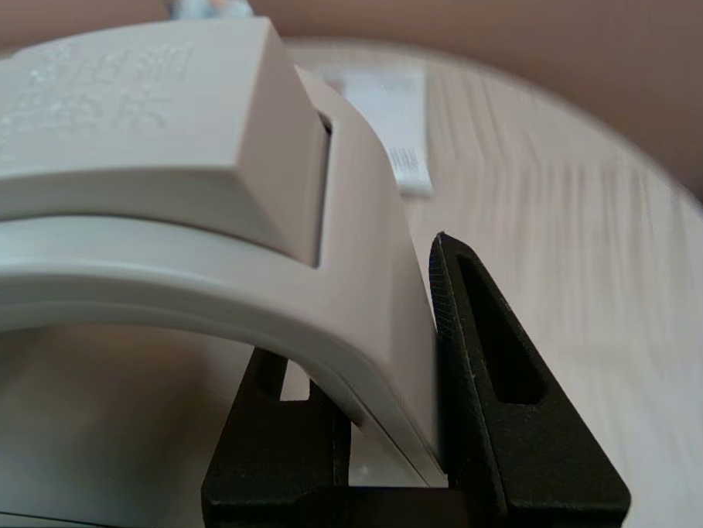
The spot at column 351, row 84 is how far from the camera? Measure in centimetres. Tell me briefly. Roughly 38.1 cm.
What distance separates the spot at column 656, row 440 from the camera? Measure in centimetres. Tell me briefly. Its depth is about 27.0 cm.
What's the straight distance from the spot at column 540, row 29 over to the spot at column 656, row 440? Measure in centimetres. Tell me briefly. Best guess: 31.3 cm.
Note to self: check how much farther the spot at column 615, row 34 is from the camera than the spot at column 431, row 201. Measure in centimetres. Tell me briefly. Close to 7.4 cm.
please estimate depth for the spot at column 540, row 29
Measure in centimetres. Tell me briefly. Close to 40.0 cm.
